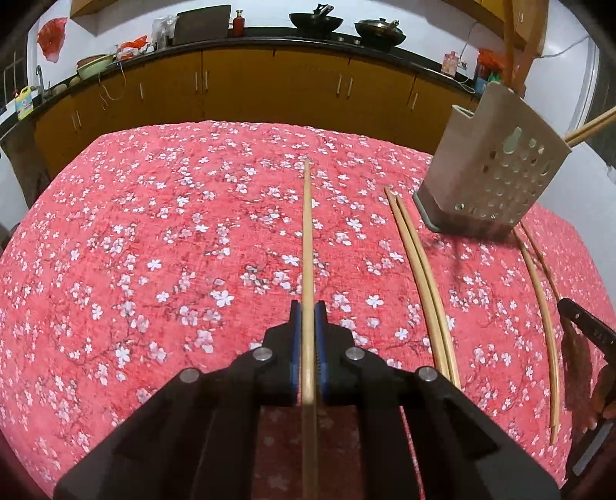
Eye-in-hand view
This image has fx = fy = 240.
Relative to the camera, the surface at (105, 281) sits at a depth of 0.12 meters.
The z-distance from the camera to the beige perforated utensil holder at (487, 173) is 0.14 meters.
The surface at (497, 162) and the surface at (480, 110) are 0.04 meters apart.
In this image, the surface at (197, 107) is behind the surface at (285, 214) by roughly 0.85 meters.
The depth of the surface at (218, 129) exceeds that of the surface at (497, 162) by 0.13 meters.
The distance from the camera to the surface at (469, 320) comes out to 0.14 meters.
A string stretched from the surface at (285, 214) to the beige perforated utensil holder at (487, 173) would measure 0.17 meters.
